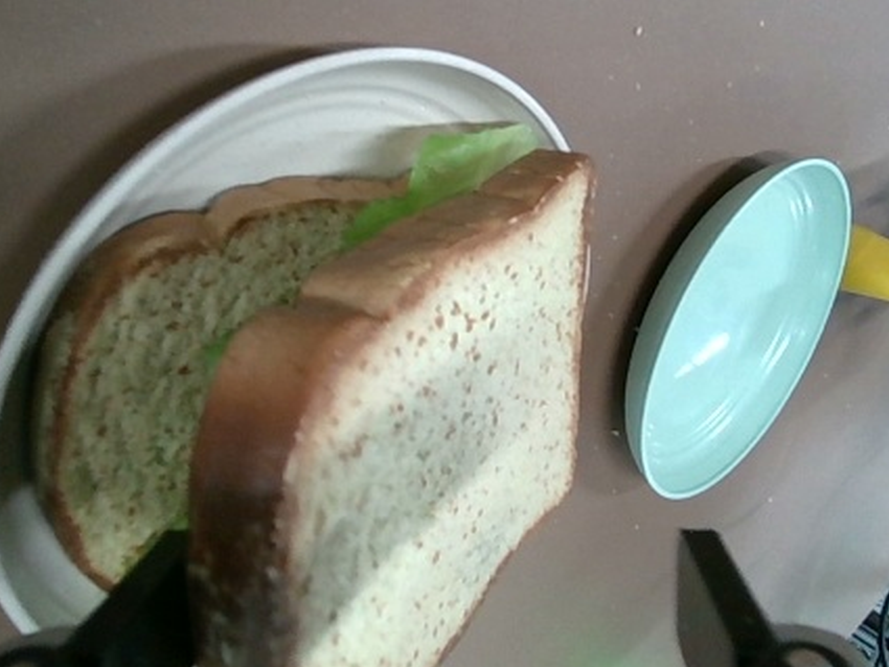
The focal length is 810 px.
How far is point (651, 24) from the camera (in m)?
0.322
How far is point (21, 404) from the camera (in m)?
0.186
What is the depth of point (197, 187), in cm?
20.0
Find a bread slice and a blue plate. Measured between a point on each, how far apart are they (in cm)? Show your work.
Bread slice: at (180, 279), depth ≈ 18.9 cm
Blue plate: at (743, 300), depth ≈ 47.0 cm
Offset in the image plane ≈ 21.9 cm
Depth offset = 47.0 - 18.9 = 28.1 cm
Distance = sqrt(offset in the image plane^2 + depth offset^2) = sqrt(21.9^2 + 28.1^2) = 35.6 cm
